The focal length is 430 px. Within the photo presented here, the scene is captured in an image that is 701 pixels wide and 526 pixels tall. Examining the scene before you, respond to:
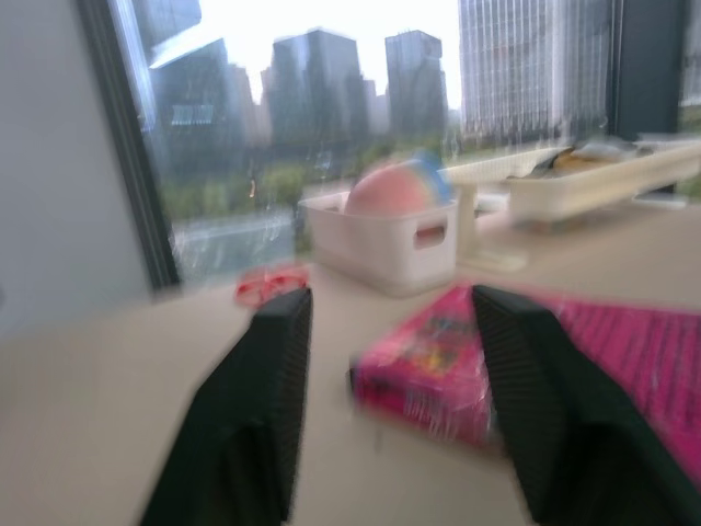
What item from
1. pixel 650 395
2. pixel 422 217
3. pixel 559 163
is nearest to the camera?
pixel 650 395

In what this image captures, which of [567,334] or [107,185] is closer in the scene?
[567,334]

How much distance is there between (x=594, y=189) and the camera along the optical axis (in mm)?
470

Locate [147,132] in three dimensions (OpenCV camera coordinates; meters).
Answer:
(-0.332, -0.218, 0.704)

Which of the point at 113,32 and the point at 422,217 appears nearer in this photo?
the point at 422,217

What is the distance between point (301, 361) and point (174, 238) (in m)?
0.740

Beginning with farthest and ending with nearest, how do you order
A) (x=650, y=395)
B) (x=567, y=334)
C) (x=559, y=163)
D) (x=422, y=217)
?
(x=559, y=163) > (x=422, y=217) > (x=650, y=395) > (x=567, y=334)

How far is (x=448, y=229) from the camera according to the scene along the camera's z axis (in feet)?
1.411

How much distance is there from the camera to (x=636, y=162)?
523mm

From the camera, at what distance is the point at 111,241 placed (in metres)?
0.666

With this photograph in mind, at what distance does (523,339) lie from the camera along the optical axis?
74 millimetres

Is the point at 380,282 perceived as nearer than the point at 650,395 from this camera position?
No

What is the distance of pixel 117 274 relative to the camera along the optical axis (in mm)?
675

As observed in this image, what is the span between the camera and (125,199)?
2.223 ft

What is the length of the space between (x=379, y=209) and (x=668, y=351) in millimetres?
269

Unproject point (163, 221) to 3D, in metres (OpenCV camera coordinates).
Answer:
(-0.309, -0.072, 0.716)

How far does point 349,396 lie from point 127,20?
0.686 m

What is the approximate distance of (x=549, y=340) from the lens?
7.3 cm

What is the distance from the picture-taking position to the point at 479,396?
21.9 centimetres

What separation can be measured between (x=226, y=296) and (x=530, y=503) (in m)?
0.496

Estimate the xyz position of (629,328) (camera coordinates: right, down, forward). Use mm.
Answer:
(174, 39, 267)

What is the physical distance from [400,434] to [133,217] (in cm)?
60.0

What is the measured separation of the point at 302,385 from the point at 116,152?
710mm
